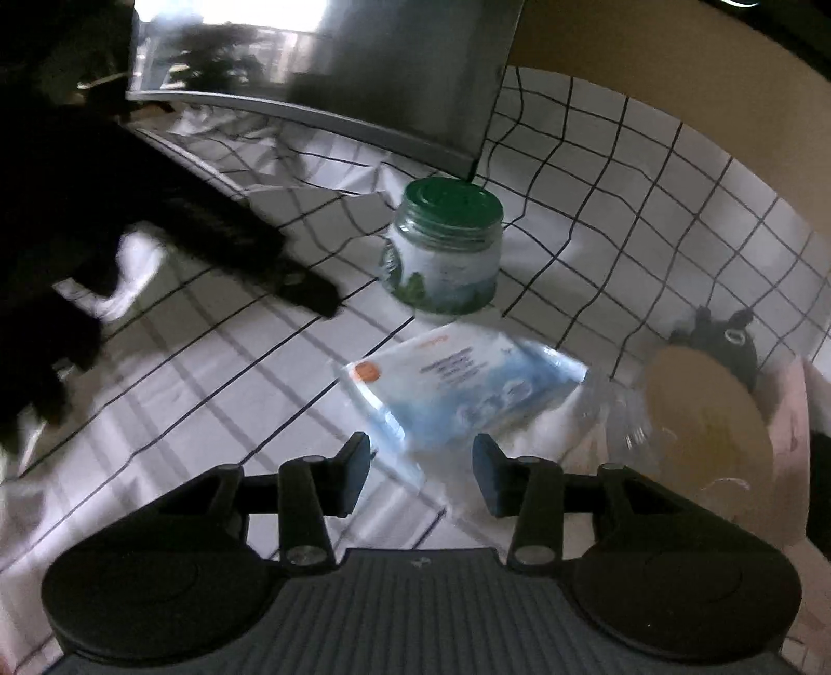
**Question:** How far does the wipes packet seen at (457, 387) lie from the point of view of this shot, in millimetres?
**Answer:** Looks like 219 mm.

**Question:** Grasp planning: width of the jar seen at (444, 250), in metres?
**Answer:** Probably around 0.079 m.

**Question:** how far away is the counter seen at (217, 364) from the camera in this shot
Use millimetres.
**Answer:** About 199 mm from the camera.

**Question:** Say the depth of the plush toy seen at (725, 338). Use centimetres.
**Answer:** That's 21.6 cm.

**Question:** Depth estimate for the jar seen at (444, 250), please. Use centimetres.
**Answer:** The depth is 23.5 cm.

